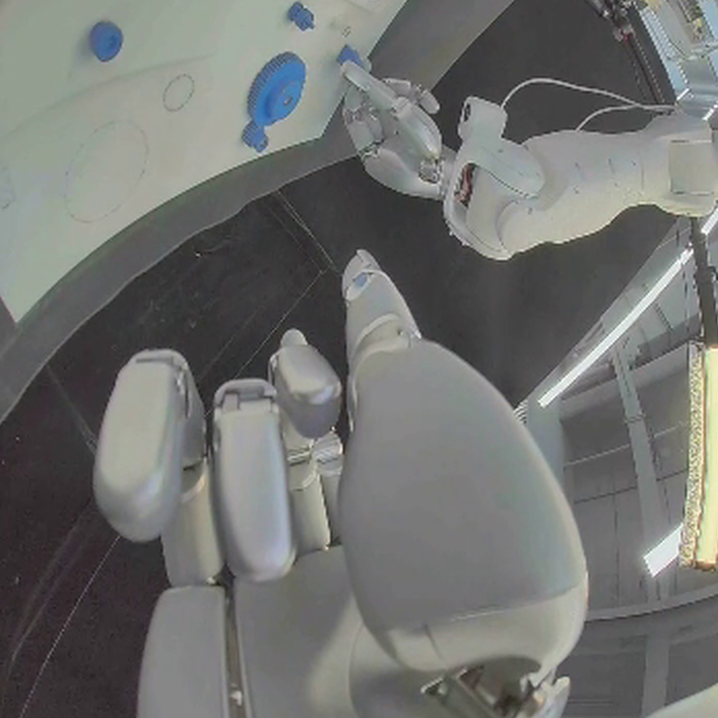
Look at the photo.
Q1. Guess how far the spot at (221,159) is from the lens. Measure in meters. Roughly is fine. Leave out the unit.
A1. 0.23

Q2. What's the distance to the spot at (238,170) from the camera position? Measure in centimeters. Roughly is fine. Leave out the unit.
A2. 27

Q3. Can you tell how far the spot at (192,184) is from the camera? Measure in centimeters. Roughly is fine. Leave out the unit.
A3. 22

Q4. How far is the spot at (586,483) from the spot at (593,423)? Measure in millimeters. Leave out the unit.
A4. 529

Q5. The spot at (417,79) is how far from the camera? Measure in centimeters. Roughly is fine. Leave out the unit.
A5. 45

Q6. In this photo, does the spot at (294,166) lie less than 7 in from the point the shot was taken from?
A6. no

